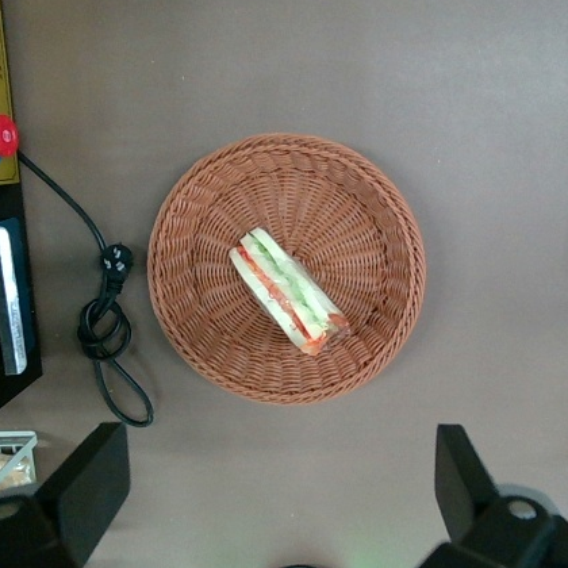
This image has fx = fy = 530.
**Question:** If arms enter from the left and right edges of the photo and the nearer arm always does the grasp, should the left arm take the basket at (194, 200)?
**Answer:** yes

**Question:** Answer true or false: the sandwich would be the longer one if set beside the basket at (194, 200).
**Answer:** false

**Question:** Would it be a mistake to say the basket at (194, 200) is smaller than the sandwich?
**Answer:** yes

